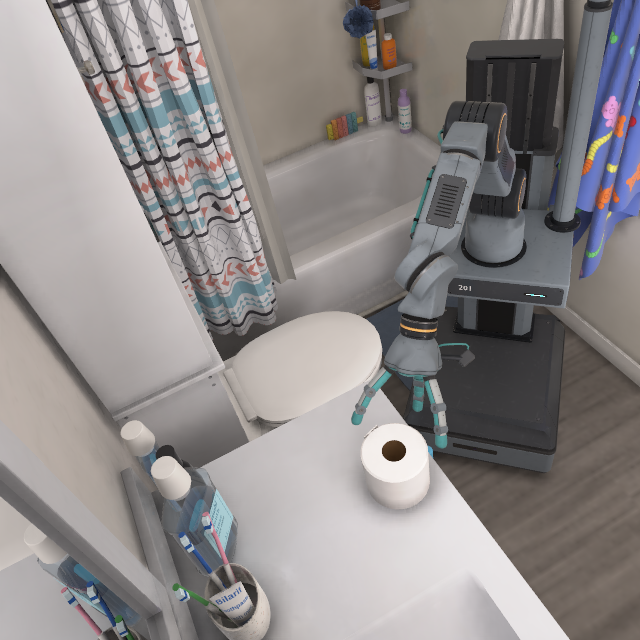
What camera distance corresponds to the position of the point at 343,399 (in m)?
1.178

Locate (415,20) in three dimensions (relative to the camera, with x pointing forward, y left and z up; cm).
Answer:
(238.6, -38.2, 119.8)

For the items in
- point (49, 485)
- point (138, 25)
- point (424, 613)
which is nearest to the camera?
point (49, 485)

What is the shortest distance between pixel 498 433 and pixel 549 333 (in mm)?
418

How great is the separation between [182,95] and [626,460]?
1747 mm

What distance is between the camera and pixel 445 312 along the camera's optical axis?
2163mm

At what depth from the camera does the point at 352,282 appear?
240.9 centimetres

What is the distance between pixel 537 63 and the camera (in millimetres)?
1359

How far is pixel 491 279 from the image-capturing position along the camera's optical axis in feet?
4.864

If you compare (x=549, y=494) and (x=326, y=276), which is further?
(x=326, y=276)

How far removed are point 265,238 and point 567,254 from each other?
0.947 meters

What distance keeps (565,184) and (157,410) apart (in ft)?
3.600

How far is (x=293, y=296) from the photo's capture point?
2.304m

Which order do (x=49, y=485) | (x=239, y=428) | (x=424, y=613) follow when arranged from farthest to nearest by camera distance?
(x=239, y=428)
(x=424, y=613)
(x=49, y=485)

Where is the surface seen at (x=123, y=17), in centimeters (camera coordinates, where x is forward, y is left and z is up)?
(134.0, 44.1, 67.9)

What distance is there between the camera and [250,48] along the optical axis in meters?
2.410

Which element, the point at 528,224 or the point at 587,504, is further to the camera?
the point at 587,504

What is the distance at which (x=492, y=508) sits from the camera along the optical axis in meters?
1.905

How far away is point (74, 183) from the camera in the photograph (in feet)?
2.704

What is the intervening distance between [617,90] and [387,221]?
0.997 meters

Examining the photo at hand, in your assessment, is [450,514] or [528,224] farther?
[528,224]

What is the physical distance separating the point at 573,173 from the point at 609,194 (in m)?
0.304

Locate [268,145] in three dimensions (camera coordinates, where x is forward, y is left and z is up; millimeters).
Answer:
(2715, 234, 794)
